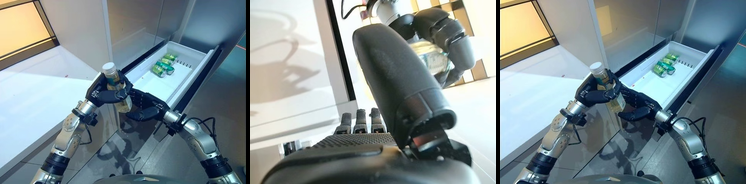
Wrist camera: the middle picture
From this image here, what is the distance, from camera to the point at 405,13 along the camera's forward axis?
0.21 metres

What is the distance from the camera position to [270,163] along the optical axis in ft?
1.37

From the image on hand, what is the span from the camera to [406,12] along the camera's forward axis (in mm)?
210

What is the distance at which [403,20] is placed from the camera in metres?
0.21

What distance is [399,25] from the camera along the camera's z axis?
21.2cm

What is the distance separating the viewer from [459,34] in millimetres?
124

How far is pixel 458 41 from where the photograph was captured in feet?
0.41

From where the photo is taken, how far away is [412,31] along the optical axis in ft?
0.69

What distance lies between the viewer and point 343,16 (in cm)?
33.2
